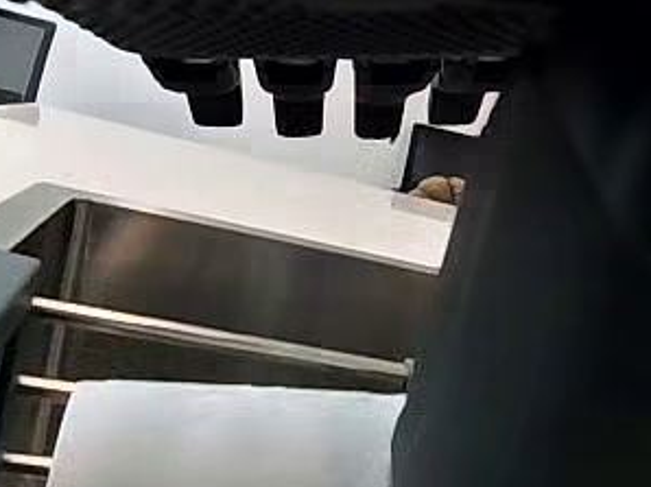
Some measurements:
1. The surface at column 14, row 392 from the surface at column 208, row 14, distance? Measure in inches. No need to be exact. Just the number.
5
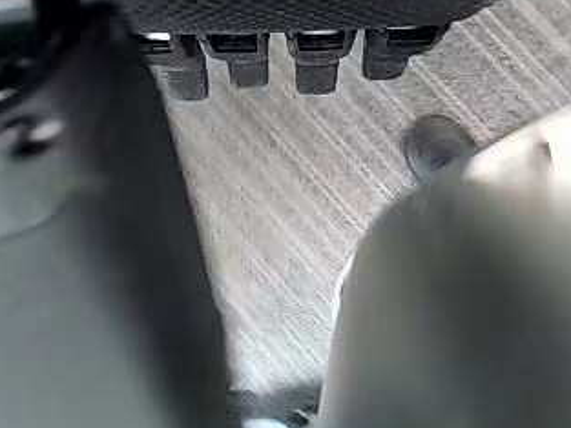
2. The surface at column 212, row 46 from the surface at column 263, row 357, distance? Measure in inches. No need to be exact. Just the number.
24
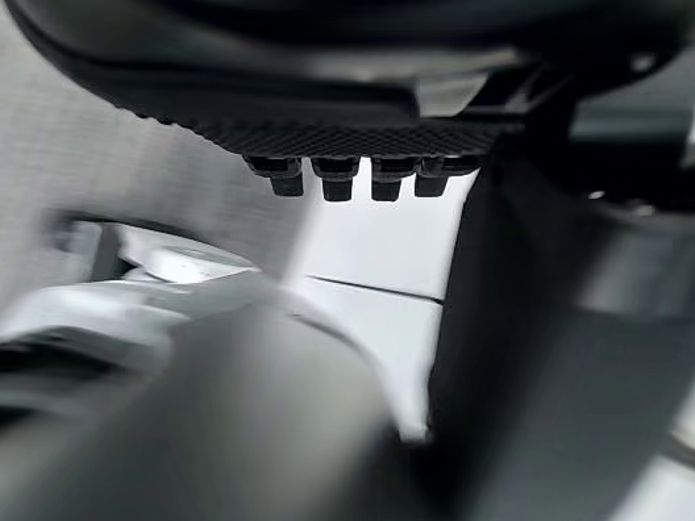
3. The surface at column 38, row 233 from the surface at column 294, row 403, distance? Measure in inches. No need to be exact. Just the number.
24
